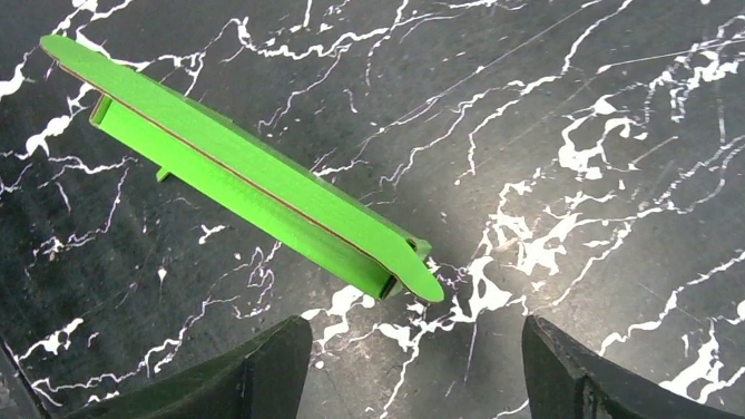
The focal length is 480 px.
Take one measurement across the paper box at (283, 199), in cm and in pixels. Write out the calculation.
Real size ≈ 14.3 cm
Opposite edges: (99, 98), (441, 285)
Apparent size = √((441 - 99)² + (285 - 98)²) = 390 px
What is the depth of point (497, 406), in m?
0.253
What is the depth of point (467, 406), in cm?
25.4
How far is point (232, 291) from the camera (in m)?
0.257
